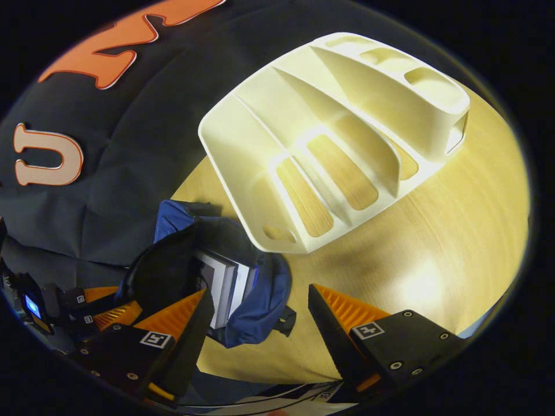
Question: What depth would a depth sensor at the camera report for the point at (343, 244)? (in centimetres) Number only.
Answer: 27.4

Question: Need depth of the point at (344, 143) from the camera. (in centimetres) Number only.
Answer: 30.9

Question: farther from camera: the point at (285, 290) or the point at (343, 342)?
Answer: point at (285, 290)

